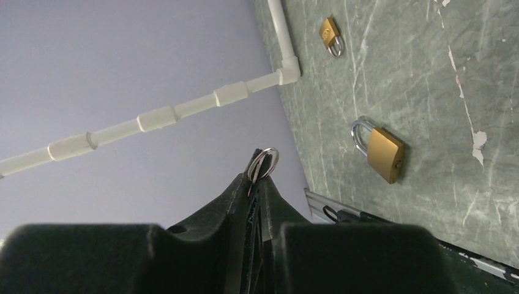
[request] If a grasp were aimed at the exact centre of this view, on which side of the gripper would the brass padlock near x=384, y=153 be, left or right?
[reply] Right.
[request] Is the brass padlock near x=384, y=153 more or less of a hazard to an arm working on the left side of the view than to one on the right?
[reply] Less.
